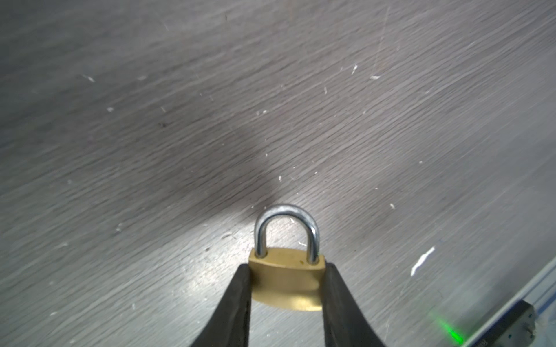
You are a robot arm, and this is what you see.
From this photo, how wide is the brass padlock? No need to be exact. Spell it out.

Three centimetres

